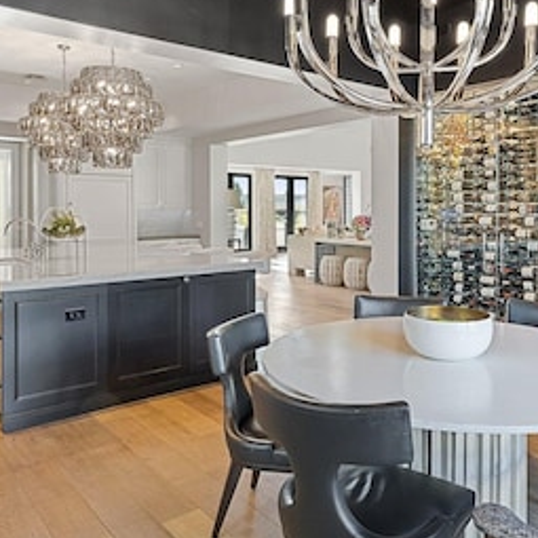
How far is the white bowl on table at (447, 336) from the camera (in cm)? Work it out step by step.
Endpoints: (402, 331), (494, 331)
Real span ~ 31.5 cm
Span in pixels = 494 - 402 = 92 px
Focal length ~ 570 px
Depth = focal length * real span / span in pixels = 570 * 31.5 / 92 = 195.2 cm
